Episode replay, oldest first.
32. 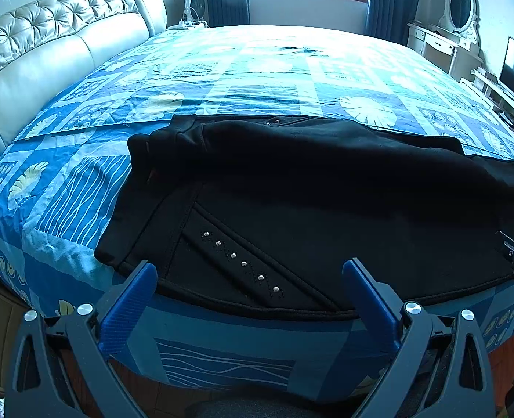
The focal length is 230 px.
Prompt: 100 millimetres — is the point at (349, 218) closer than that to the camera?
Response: no

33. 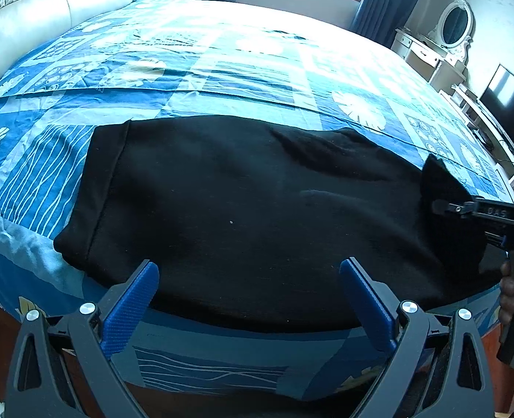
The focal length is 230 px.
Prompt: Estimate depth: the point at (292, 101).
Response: around 329 millimetres

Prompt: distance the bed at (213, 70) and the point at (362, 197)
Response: around 331 millimetres

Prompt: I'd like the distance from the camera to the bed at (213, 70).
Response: around 350 millimetres

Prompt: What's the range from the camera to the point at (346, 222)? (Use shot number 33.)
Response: around 192 millimetres

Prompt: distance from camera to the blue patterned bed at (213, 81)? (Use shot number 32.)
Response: around 472 millimetres

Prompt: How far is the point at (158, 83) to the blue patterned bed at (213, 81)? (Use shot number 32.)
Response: around 169 millimetres

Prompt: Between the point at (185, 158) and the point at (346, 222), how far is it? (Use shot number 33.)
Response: around 154 millimetres

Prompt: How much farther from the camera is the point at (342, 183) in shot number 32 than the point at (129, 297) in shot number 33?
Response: 160 millimetres

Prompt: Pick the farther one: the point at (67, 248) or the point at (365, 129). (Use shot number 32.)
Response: the point at (365, 129)

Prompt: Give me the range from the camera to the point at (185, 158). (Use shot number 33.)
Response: around 189 millimetres

